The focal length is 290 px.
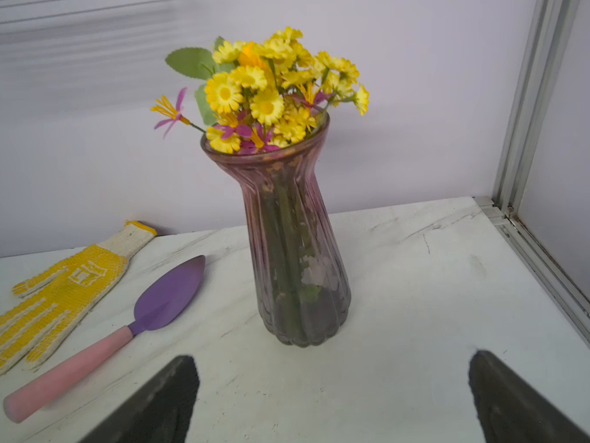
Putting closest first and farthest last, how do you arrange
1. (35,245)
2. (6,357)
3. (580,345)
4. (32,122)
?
(580,345), (6,357), (32,122), (35,245)

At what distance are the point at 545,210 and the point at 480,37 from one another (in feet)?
0.782

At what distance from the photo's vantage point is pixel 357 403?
0.267m

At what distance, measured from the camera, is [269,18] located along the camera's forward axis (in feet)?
1.137

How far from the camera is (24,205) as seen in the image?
0.531 meters

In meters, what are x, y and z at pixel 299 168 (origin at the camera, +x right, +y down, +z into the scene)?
(0.004, -0.037, 0.213)

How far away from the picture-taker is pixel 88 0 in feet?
1.160

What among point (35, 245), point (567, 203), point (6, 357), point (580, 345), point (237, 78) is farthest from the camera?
point (35, 245)

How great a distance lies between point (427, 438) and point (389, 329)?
0.094 meters

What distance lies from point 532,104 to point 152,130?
0.533 meters

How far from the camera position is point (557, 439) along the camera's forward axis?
0.058m

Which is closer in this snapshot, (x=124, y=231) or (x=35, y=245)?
(x=124, y=231)

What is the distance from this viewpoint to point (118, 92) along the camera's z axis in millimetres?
414

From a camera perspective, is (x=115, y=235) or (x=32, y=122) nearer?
(x=32, y=122)

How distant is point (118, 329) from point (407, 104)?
1.460 feet

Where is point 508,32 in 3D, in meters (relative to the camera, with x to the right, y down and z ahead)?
(0.272, -0.224, 0.328)

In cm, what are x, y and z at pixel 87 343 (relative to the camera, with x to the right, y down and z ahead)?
(-23.7, 13.1, 38.1)

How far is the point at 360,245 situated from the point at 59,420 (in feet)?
1.179

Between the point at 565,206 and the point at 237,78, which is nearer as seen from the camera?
the point at 237,78

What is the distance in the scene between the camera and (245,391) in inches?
11.76

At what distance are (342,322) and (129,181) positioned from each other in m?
0.392

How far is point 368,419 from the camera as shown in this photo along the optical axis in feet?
0.840

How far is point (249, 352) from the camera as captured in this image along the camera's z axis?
32.7cm
